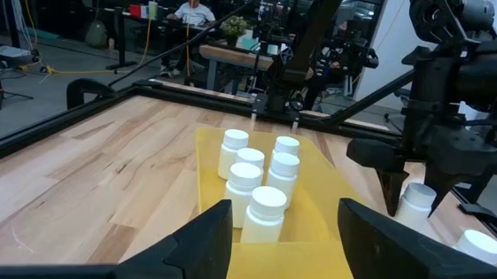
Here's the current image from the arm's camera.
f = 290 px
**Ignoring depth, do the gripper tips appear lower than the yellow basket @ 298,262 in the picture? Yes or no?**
No.

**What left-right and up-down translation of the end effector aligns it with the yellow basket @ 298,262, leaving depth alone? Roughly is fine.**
Slide 0.02 m right and 0.12 m down.

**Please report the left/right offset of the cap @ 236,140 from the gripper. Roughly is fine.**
It comes to 0.05 m left.

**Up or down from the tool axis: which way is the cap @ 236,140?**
Move down.

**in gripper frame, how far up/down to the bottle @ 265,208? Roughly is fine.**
It's 0.08 m down in the gripper's frame.

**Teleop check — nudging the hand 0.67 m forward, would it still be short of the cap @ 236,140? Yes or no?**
no

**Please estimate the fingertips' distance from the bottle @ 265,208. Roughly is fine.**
0.17 m in a straight line.

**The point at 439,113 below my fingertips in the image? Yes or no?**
No.

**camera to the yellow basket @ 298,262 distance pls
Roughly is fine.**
About 0.26 m.

